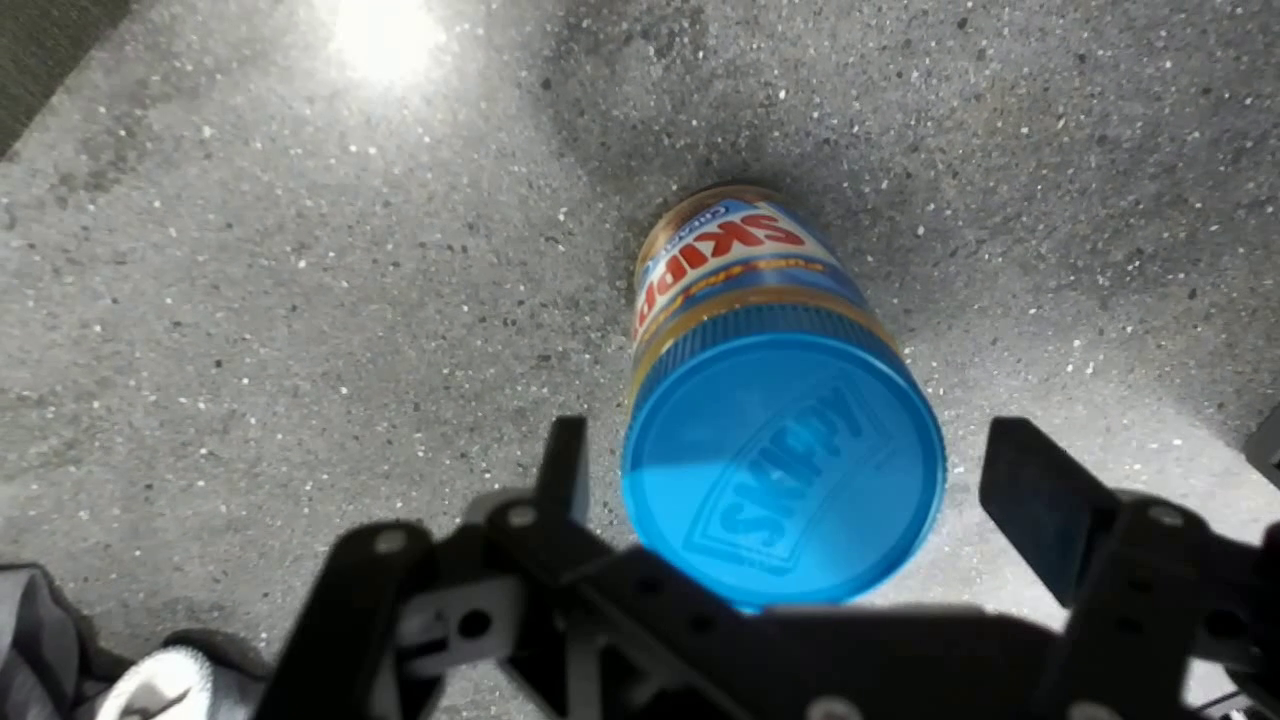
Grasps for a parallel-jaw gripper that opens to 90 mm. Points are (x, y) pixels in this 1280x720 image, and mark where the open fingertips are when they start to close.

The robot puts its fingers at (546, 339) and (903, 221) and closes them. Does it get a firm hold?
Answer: No

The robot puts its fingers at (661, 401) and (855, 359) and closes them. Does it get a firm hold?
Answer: No

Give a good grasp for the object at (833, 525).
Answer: [[594, 462], [935, 362]]

